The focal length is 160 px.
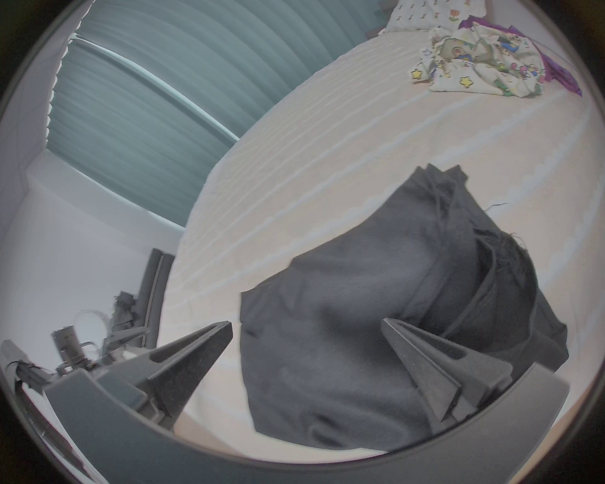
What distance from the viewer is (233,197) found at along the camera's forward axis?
1.583ft

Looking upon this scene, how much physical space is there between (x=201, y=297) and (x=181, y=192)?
74.31 inches

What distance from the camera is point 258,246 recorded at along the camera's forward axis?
284 millimetres

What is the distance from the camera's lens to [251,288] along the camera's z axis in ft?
0.821

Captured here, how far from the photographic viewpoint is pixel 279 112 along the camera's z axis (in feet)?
2.207

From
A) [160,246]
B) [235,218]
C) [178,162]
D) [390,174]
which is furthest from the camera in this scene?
[160,246]

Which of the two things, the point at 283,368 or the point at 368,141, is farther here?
the point at 368,141

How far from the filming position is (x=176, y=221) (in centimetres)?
196.5

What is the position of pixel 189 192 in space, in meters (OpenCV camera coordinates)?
(-1.329, -0.597, 1.650)

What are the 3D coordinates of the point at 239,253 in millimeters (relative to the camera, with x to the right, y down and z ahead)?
(-126, 22, 317)

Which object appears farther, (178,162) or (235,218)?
(178,162)

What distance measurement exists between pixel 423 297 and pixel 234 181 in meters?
0.639

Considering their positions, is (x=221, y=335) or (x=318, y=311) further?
(x=318, y=311)

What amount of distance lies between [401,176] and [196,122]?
168.6cm

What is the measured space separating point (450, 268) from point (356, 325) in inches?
3.26

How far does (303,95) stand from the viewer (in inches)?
22.46

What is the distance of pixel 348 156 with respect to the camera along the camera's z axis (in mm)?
233

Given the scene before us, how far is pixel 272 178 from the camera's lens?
14.25 inches

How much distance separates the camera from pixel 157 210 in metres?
1.725

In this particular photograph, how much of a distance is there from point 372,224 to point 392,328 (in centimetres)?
9.5

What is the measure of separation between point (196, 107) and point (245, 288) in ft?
5.247

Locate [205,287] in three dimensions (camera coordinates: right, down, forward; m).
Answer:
(-0.241, 0.111, 0.363)

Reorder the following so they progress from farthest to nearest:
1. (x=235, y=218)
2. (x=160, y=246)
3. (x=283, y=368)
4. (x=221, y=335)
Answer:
1. (x=160, y=246)
2. (x=235, y=218)
3. (x=283, y=368)
4. (x=221, y=335)
